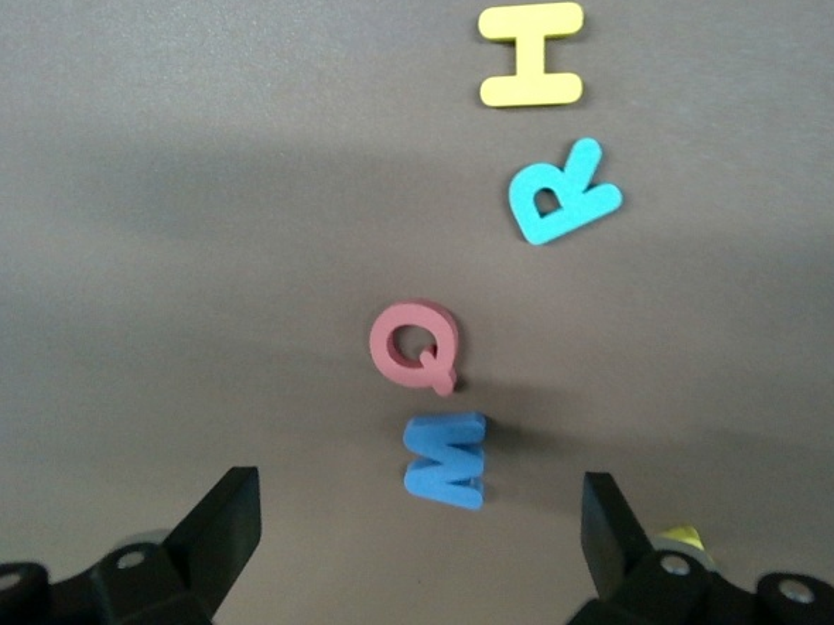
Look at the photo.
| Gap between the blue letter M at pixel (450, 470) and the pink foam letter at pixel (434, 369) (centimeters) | 1.0 cm |
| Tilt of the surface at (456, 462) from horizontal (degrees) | 2° |
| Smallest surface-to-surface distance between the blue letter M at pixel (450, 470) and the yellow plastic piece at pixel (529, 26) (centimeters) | 10.9 cm |
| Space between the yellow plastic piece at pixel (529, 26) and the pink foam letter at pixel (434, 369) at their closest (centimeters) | 6.8 cm |
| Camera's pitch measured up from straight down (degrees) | 20° |
